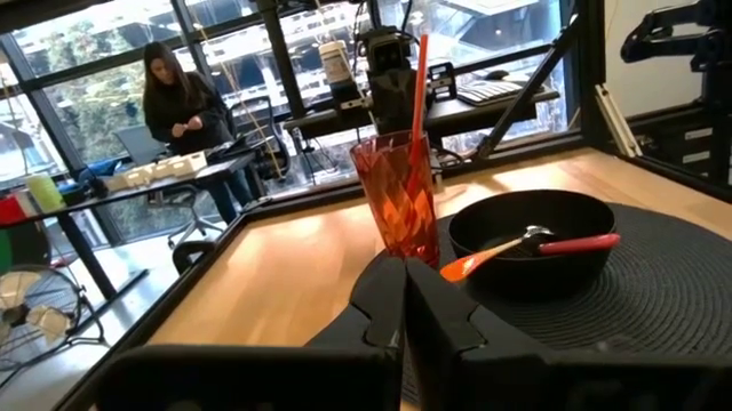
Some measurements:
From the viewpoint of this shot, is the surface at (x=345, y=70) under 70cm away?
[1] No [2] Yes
1
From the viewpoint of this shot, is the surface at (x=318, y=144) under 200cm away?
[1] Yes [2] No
1
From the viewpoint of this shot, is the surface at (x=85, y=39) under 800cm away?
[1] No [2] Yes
2
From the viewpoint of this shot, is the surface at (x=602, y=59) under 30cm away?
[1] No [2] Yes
1
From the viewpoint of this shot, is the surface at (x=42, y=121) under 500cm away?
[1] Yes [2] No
1
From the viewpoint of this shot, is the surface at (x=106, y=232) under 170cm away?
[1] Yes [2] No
2
